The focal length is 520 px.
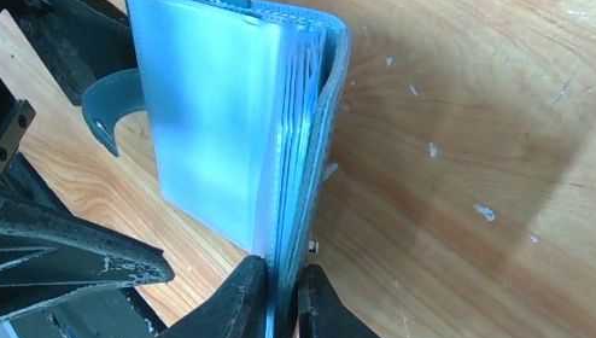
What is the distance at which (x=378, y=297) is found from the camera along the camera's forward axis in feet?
0.59

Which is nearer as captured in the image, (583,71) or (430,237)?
(583,71)

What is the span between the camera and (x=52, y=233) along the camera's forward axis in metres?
0.15

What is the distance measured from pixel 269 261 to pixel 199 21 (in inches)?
3.40

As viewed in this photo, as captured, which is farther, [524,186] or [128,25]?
[128,25]

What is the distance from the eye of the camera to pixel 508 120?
153 mm

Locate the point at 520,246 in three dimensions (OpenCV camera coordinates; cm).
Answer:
(6.5, 2.3, 14.9)

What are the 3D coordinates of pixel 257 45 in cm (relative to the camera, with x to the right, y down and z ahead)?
(-1.3, -3.9, 16.6)

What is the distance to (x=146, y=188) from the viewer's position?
27.7 cm

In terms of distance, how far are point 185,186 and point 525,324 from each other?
0.456 feet

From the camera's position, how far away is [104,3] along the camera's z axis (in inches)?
8.37

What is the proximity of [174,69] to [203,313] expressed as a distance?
110mm

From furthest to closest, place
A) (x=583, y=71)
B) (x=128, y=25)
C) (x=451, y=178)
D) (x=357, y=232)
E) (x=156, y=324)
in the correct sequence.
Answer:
(x=156, y=324), (x=128, y=25), (x=357, y=232), (x=451, y=178), (x=583, y=71)

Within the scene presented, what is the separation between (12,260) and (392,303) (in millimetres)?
124

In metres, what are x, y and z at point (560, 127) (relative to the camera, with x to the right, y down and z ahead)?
(0.073, -0.011, 0.143)

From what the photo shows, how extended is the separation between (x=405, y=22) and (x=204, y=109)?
0.251 ft

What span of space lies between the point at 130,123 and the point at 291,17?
0.16m

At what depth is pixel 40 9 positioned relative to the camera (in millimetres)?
207

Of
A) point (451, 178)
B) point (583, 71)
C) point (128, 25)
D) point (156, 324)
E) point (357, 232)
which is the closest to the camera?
point (583, 71)

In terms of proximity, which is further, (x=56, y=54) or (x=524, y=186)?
(x=56, y=54)

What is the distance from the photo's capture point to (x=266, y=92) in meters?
0.17

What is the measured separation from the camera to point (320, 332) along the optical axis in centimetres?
8.9

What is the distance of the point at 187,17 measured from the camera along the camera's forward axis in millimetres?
174
